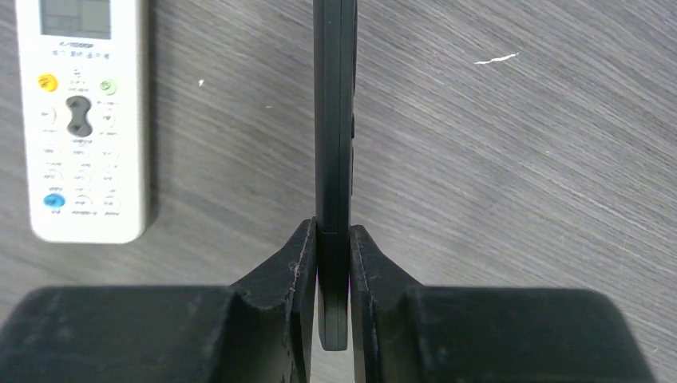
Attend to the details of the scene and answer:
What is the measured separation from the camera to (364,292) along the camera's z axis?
77 millimetres

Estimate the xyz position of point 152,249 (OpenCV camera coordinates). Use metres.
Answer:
(-0.101, 0.031, 0.185)

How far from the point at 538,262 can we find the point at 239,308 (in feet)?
0.703

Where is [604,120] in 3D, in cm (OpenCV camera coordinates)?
(15.4, -4.2, 20.0)

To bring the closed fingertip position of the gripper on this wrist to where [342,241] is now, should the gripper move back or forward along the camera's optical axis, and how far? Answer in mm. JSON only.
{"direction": "back", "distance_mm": 33}

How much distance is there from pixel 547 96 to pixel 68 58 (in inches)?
9.51

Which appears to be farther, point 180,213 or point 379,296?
point 180,213

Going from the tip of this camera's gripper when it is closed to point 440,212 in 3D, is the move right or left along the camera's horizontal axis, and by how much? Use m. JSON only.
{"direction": "right", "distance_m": 0.060}

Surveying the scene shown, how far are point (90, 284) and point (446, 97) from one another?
219 millimetres

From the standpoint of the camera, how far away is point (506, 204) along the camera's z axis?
0.658 feet

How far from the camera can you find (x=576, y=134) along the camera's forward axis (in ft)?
0.654

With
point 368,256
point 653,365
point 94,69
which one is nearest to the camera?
point 368,256

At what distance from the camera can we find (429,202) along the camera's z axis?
0.196 meters

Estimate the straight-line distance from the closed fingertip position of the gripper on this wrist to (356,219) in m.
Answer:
0.046

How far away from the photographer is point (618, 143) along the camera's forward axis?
202 millimetres

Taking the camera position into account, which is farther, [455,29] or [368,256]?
[455,29]

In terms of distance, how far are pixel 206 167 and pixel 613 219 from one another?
0.240 meters

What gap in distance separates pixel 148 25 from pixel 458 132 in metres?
0.172

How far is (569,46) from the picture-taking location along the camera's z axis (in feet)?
0.632

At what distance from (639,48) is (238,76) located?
0.226m

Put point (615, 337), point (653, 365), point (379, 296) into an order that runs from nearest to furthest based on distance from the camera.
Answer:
point (615, 337) < point (379, 296) < point (653, 365)

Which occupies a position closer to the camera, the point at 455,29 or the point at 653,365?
the point at 455,29

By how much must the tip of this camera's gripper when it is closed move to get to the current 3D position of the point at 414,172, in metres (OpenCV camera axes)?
(0.045, -0.028, 0.044)

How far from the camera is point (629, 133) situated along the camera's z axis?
7.96 inches

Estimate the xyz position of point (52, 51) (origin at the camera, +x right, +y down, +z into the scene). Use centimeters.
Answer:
(-12.6, -6.2, 14.9)

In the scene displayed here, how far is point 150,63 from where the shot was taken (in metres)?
0.174

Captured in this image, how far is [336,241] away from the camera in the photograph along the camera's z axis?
0.116 metres
